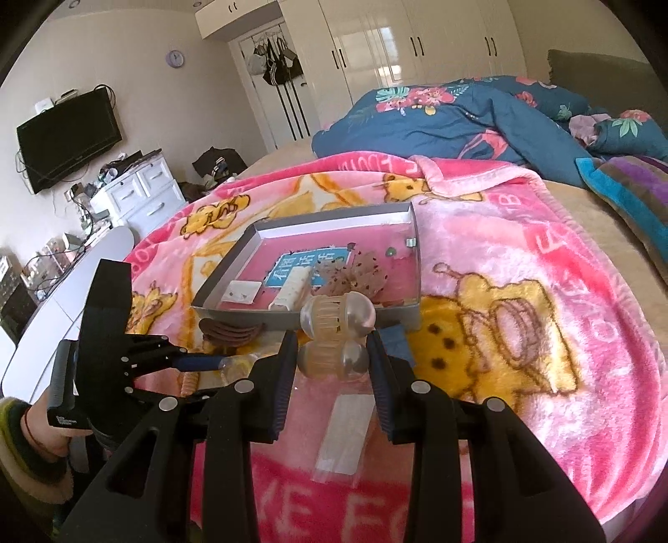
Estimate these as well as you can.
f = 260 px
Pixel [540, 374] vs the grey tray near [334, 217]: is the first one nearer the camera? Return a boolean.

True

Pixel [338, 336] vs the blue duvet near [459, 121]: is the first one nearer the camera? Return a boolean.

True

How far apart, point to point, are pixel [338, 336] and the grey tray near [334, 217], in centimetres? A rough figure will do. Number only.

35

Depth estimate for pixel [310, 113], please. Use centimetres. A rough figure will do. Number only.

282

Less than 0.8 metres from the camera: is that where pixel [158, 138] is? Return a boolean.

False

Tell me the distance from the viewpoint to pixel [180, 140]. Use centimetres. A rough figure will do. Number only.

182

